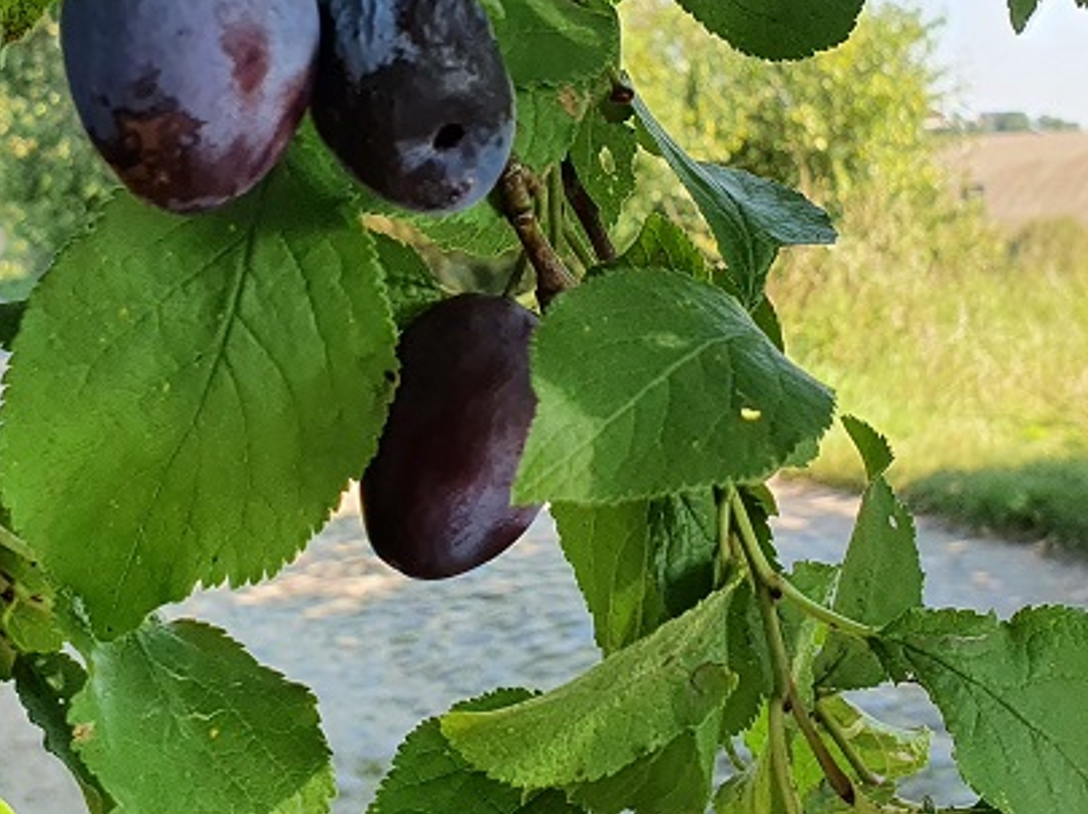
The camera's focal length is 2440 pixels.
depth at the cluster of plums @ (275, 52):
0.271 m
